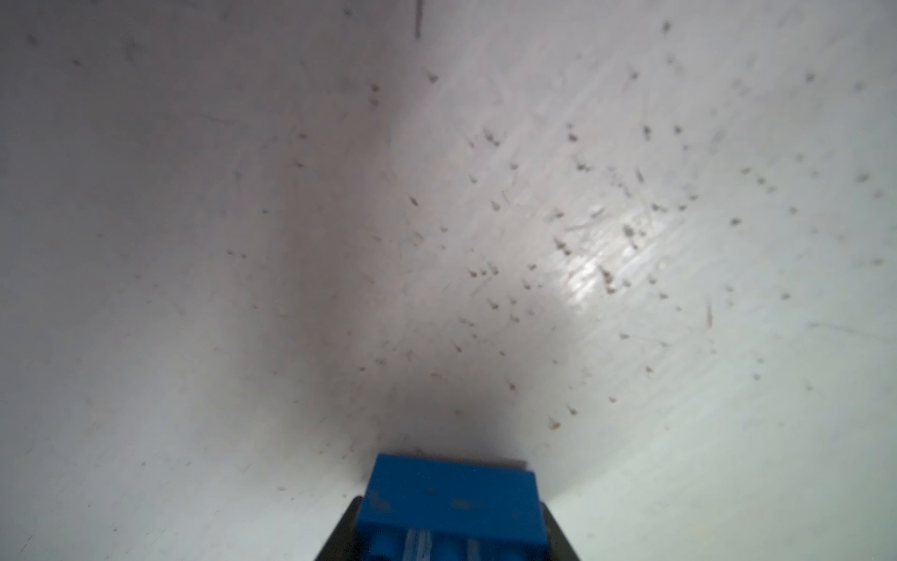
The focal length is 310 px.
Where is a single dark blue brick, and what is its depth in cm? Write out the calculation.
Position in the image: (449, 505)
Edges: (359, 507), (540, 507)
Span in pixels = 540 - 359 = 181 px
Physical span ≈ 4.6 cm
Depth = focal length · physical span / span in pixels = 310 · 4.6 / 181 = 7.9 cm
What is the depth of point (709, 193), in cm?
7.2
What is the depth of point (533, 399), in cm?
9.2
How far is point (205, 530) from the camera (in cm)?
12.1
